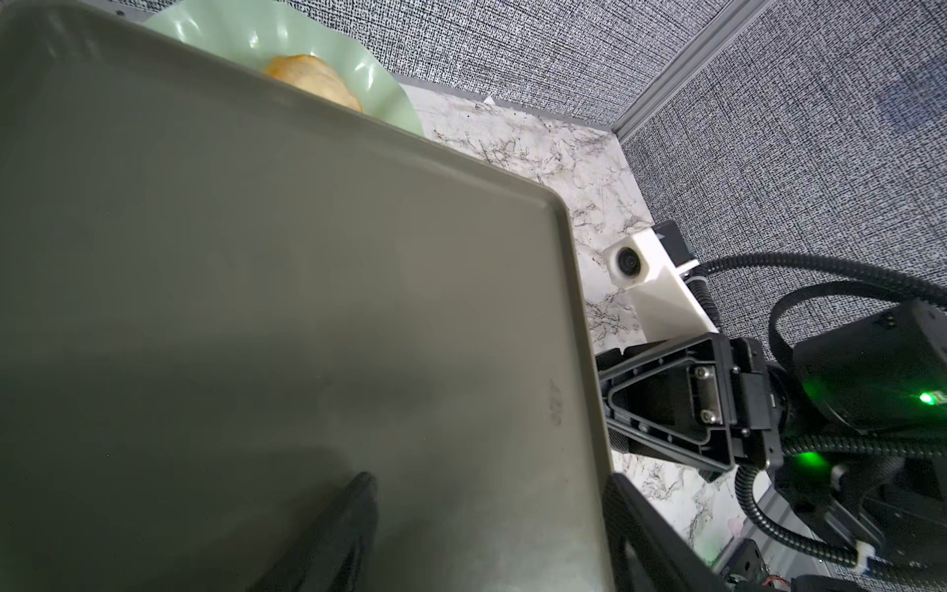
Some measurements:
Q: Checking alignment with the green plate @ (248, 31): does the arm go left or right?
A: I'm going with left.
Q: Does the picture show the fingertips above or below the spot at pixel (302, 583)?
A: The fingertips appear above the spot at pixel (302, 583) in the picture.
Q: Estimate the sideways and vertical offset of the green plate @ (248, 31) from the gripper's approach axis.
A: The gripper should go 214 mm left and 157 mm up.
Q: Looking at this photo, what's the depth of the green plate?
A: 303 mm, roughly.
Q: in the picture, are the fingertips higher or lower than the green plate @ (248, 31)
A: In the picture, the fingertips appear lower than the green plate @ (248, 31).
